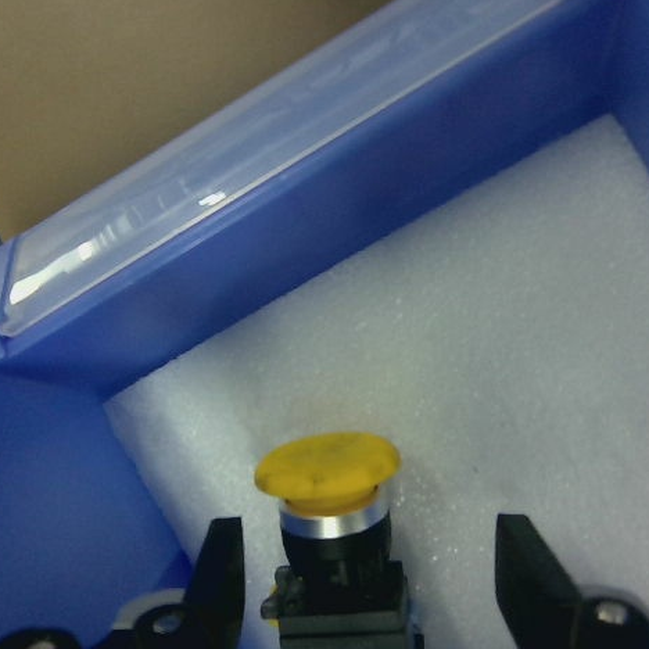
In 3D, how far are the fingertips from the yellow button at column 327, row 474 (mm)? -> 20 mm.
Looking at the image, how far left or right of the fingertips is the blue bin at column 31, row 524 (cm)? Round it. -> Left by 8 cm.
